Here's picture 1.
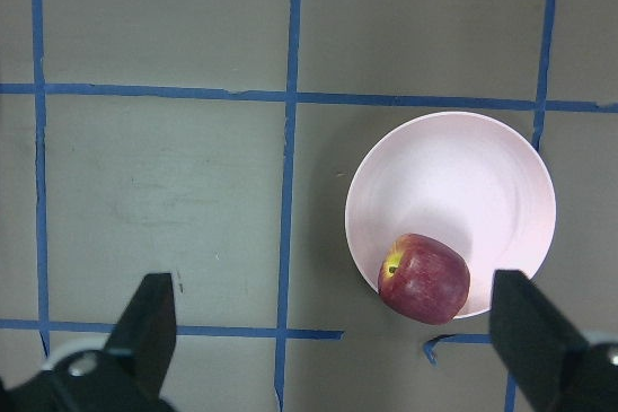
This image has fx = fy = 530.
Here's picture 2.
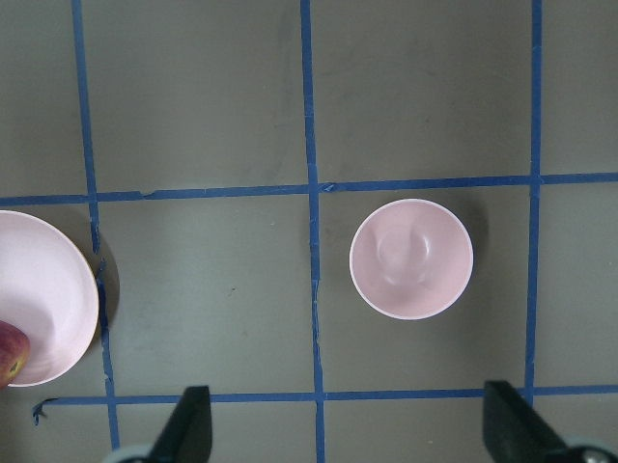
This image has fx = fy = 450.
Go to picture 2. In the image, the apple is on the left.
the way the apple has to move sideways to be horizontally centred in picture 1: left.
